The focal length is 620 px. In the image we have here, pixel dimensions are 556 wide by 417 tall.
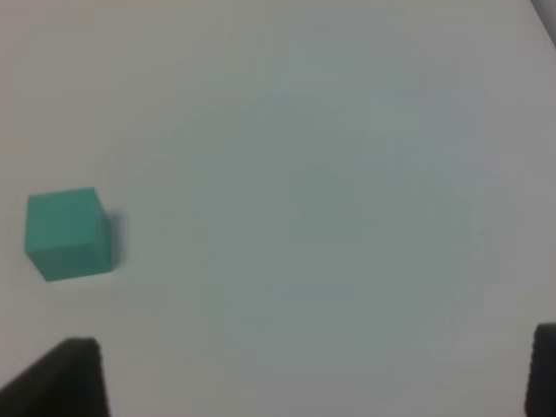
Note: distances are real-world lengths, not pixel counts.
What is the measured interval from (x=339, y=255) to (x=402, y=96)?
16.3 cm

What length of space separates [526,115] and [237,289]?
0.274 metres

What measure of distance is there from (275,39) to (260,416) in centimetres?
32.9

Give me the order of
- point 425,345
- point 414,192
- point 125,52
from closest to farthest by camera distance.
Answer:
point 425,345 → point 414,192 → point 125,52

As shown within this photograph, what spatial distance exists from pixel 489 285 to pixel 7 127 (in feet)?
1.218

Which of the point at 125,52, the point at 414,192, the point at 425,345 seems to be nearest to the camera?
the point at 425,345

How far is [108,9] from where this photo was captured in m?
0.568

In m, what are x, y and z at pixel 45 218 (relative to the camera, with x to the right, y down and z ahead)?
(-0.143, 0.006, 0.386)

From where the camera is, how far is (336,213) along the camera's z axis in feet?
1.427

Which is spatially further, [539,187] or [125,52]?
[125,52]

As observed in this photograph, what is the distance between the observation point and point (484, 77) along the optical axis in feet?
1.702

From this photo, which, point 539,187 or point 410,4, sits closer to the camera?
point 539,187

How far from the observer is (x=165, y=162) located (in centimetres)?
46.2

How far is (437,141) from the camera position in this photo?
0.475 meters

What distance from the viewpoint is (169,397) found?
14.20 inches

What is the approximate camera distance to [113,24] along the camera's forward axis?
55.6cm

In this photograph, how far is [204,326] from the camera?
386 mm

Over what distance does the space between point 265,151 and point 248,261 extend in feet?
0.318

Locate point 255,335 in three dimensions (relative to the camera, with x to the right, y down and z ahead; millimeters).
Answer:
(-14, 78, 382)

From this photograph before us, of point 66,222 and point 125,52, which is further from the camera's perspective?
point 125,52

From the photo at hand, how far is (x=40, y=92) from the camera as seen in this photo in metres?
0.504

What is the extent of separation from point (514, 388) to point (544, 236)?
114mm

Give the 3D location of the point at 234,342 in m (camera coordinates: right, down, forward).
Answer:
(-0.026, 0.082, 0.380)
